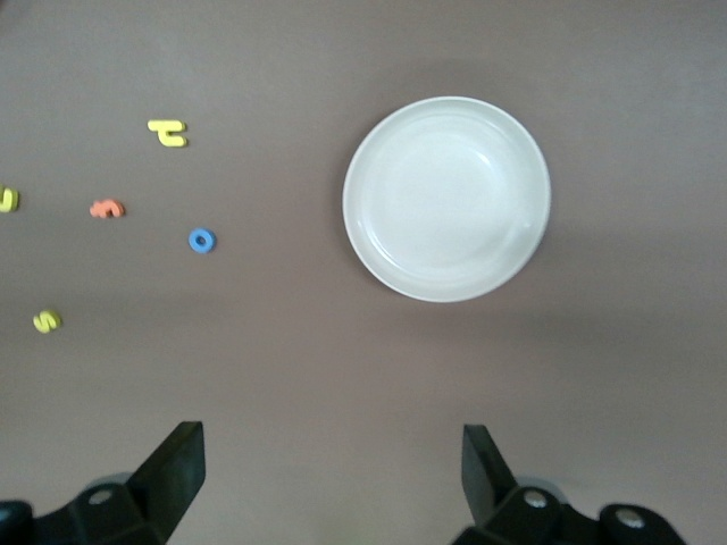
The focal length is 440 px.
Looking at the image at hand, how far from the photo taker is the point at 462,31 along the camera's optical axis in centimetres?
40.3

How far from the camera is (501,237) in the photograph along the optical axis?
0.45 metres

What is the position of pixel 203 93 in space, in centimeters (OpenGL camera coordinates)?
(-15.8, 17.6, -42.5)

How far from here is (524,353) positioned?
1.612 feet

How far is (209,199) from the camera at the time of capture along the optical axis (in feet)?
1.49

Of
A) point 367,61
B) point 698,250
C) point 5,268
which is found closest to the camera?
point 367,61

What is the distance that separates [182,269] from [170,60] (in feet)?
0.69

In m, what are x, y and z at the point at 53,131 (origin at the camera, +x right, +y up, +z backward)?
(-0.316, 0.145, -0.440)

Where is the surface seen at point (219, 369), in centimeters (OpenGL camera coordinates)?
(-17.1, -11.1, -51.1)

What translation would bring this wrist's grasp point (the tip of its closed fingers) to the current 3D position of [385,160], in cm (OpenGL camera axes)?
(3.0, 17.1, -26.8)

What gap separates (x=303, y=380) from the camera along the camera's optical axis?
511 mm

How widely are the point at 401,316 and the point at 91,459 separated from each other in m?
0.44

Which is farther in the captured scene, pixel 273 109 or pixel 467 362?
pixel 467 362

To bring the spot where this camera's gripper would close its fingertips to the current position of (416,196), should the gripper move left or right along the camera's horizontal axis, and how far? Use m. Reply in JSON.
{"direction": "right", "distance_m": 0.061}

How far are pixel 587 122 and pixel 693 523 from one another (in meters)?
0.52

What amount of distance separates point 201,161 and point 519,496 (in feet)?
1.41

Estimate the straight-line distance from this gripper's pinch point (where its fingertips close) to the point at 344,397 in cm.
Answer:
36.2

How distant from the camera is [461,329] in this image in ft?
1.59

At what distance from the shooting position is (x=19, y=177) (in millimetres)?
455

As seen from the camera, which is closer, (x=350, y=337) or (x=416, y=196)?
(x=416, y=196)

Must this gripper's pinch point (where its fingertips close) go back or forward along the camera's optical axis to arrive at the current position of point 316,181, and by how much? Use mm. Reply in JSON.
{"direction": "forward", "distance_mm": 282}

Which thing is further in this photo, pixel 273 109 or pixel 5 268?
pixel 5 268

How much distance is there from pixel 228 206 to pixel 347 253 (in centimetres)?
13.2

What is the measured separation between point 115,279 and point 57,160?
0.13 metres

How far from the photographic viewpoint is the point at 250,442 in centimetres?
53.8

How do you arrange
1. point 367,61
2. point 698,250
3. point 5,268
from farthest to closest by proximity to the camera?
point 5,268
point 698,250
point 367,61

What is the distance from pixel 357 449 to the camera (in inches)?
21.04
